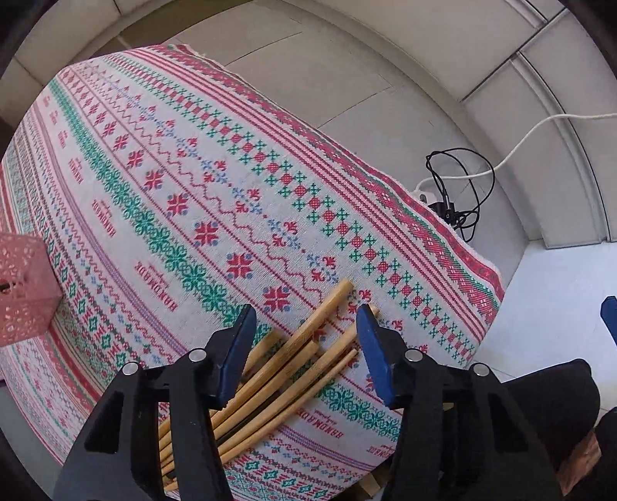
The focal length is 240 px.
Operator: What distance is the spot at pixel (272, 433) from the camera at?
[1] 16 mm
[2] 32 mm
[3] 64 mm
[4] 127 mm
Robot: [4] 127 mm
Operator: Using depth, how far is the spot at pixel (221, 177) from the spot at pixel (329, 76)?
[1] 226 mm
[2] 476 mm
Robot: [2] 476 mm
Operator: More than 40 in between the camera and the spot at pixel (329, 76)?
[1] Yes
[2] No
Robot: [2] No
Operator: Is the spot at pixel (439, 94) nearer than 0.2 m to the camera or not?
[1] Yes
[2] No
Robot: [2] No
